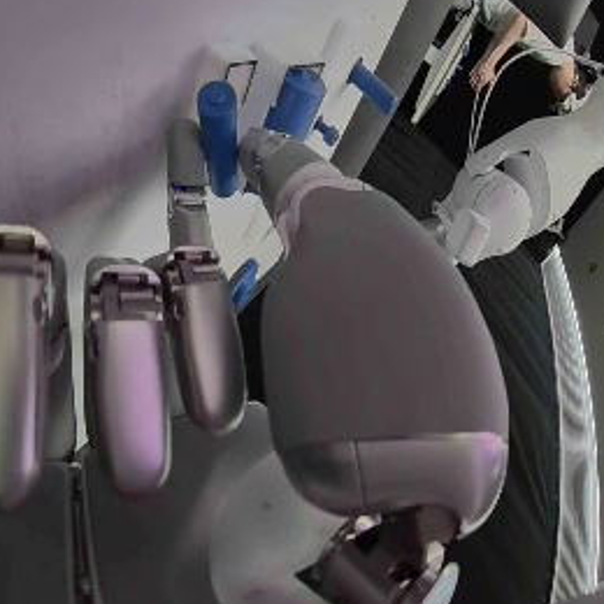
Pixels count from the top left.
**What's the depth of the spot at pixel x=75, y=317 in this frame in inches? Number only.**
5.0

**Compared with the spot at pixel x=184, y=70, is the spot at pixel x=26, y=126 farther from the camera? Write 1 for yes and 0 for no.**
0

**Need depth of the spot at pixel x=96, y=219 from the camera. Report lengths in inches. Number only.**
4.1

